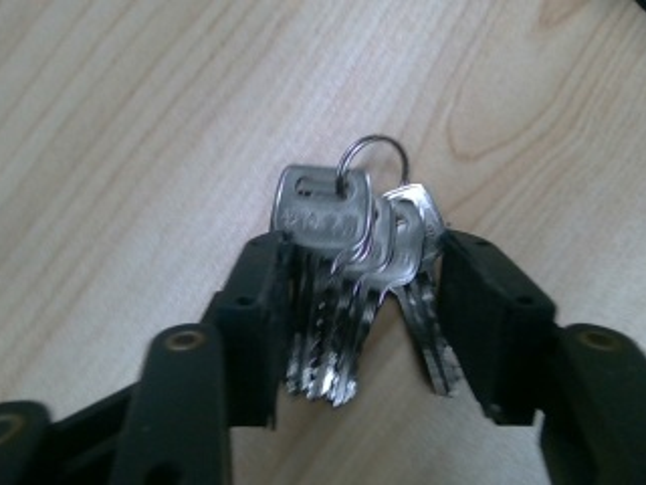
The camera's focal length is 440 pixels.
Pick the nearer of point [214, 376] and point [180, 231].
point [214, 376]
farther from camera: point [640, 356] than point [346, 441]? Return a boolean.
false
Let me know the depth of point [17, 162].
11.3cm
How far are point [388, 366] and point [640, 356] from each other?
5.7cm
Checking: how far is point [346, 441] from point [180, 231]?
6.8cm
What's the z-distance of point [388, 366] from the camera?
11.0cm
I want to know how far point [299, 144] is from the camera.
11.3cm
